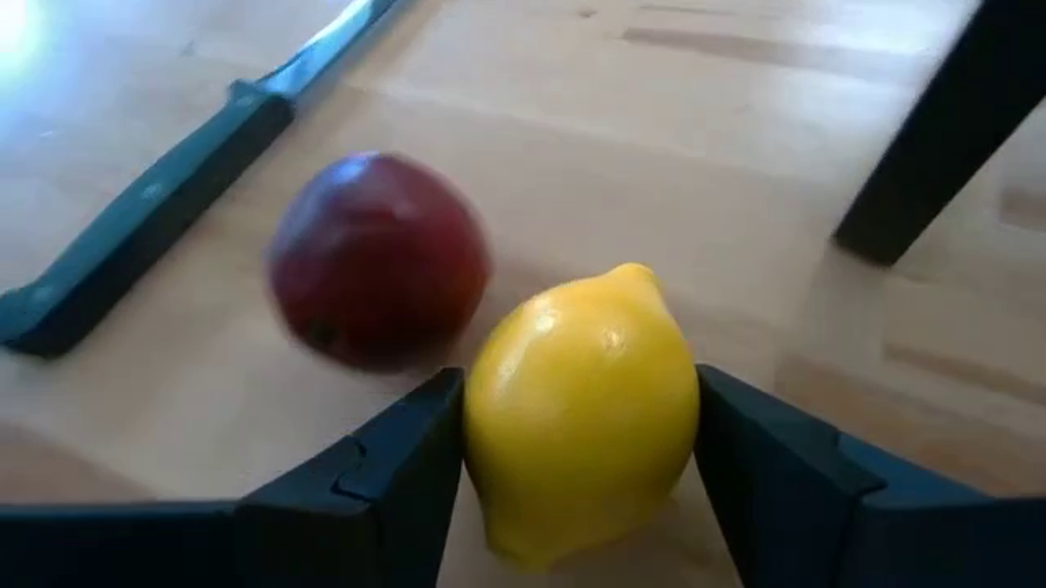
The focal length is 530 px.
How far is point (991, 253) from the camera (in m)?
0.130
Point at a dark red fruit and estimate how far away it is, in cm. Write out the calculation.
Position in the image: (379, 262)
Edge pixels: (284, 216), (473, 310)
Size in pixels = sqrt((473 - 284)^2 + (310 - 216)^2) = 211 px
True size ≈ 4.3 cm
Depth = focal length * true size / size in pixels = 530 * 4.3 / 211 = 10.8 cm
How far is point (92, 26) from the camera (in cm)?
22.4
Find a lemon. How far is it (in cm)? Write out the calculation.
Position in the image: (582, 378)
Edge pixels: (540, 294), (617, 536)
Size in pixels = sqrt((617 - 540)^2 + (536 - 294)^2) = 254 px
True size ≈ 4.3 cm
Depth = focal length * true size / size in pixels = 530 * 4.3 / 254 = 9.0 cm
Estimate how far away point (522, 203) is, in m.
0.154
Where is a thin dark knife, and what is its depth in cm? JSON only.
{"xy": [53, 311], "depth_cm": 14.1}
